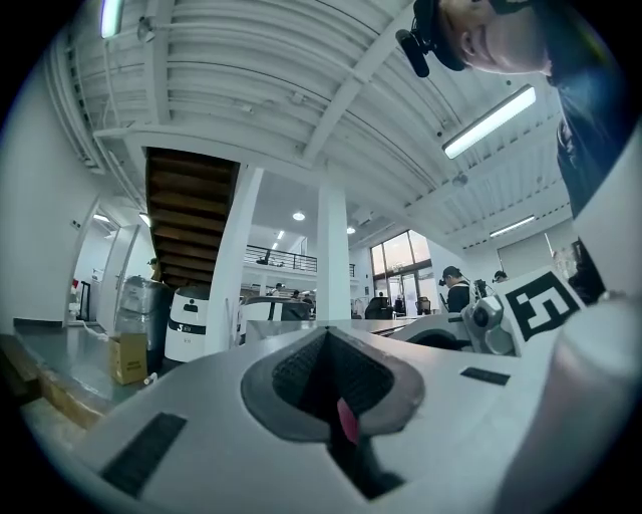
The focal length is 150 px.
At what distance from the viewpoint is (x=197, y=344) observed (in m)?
1.217

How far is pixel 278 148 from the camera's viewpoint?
1412mm

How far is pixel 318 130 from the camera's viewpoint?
1227mm

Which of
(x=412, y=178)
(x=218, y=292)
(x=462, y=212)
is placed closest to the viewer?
(x=218, y=292)

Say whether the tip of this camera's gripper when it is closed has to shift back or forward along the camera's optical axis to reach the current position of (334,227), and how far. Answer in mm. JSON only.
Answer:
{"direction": "forward", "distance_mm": 1328}

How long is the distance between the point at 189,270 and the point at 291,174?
2465 mm

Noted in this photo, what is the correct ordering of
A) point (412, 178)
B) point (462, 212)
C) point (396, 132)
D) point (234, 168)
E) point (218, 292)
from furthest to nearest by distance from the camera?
point (462, 212) > point (412, 178) > point (234, 168) > point (396, 132) > point (218, 292)

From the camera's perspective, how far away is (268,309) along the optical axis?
137.7cm

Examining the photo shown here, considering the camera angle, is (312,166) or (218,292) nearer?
(218,292)

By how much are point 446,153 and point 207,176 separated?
2763mm

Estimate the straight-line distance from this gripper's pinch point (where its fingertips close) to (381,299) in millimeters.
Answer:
2291

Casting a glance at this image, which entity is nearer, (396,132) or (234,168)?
(396,132)

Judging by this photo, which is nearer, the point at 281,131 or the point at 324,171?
the point at 281,131

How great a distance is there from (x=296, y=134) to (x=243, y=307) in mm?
1922

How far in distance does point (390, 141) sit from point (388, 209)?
1028 mm

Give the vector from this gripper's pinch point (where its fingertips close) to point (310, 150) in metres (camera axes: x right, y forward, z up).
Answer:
(-0.151, 1.295, 1.131)

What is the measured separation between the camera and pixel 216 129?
109.8cm

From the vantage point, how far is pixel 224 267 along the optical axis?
1078 mm

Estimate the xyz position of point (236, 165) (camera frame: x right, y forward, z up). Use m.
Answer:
(-1.072, 1.547, 1.074)

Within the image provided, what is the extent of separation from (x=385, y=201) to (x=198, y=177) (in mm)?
2680

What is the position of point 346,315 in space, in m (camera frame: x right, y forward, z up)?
(0.187, 1.200, -0.522)

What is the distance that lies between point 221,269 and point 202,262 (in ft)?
5.702

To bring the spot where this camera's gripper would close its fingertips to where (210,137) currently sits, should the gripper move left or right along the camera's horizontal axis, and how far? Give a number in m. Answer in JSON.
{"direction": "left", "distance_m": 1.127}

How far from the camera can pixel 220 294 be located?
39.86 inches

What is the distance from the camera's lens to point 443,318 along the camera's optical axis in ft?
0.420

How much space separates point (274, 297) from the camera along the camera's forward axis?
1.454 meters

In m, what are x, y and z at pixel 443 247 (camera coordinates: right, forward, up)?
(3.201, 3.444, 0.149)
